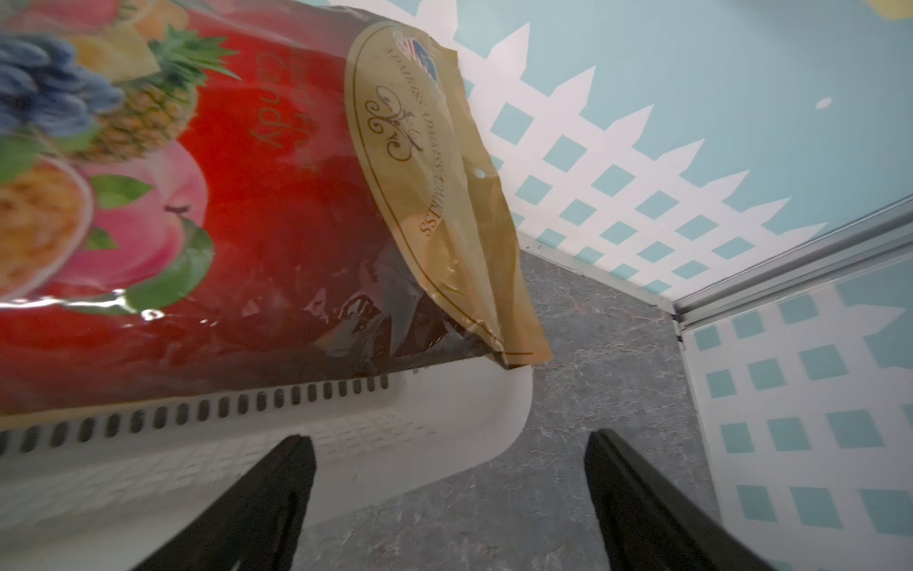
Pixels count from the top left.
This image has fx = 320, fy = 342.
offset from gripper axis to the red-gold bag near (258, 227)	left by 7 centimetres; up by 5 centimetres
tool tip to the red-gold bag near (258, 227) along axis	5 centimetres
